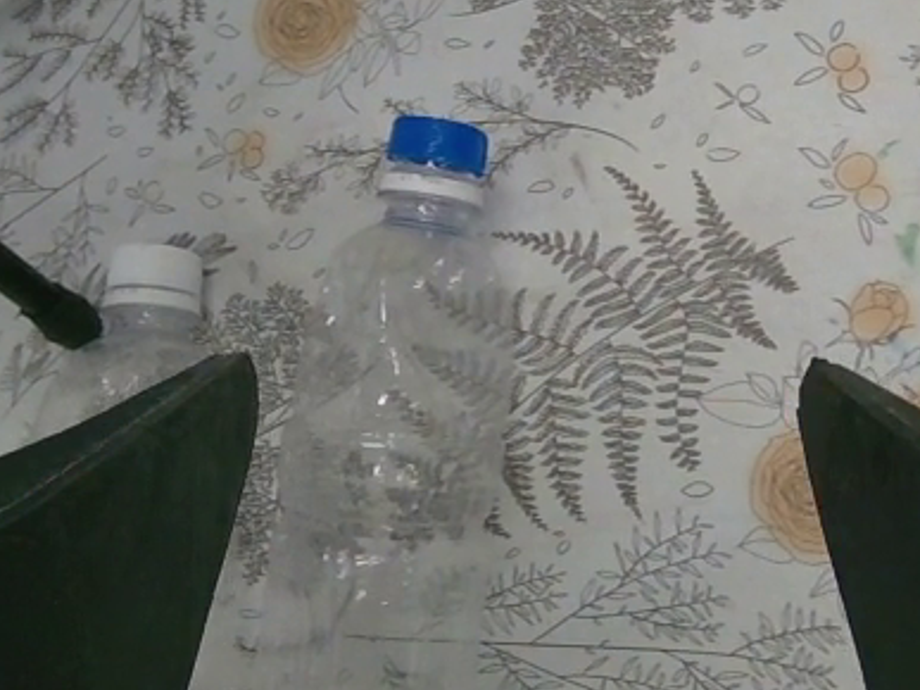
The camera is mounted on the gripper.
- If crop_x is updated from the white cap at <146, 274>'s center x to the bottle at <383, 553>'s center x, does the crop move toward the left or right?
A. right B. left
- A
- Compared with the bottle at <383, 553>, which side edge of the frame is the white cap at <146, 274> closer to, left or right?
A. right B. left
- B
- If a waterline drawn on the image rose steadily from its bottom edge, which of the white cap at <146, 274> or the bottle at <383, 553> would it reach first?
A. the bottle B. the white cap
- A
